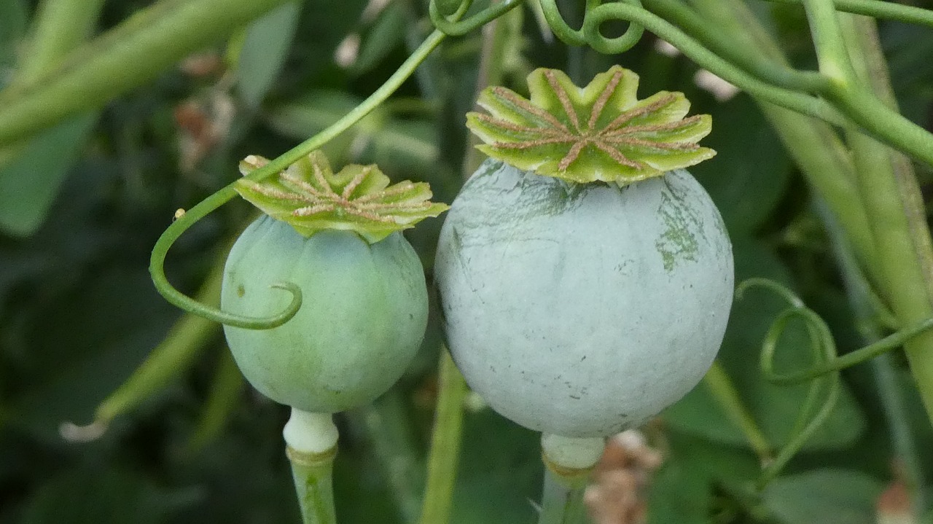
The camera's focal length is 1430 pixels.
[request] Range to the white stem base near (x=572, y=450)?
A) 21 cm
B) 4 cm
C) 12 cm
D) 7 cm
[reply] A
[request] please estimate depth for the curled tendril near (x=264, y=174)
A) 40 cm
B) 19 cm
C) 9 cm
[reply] B
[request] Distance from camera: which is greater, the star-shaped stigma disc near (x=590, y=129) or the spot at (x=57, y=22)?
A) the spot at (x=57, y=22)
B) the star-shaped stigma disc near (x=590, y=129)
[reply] A
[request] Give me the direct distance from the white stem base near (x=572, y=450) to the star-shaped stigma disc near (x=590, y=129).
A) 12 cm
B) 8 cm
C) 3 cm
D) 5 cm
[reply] D
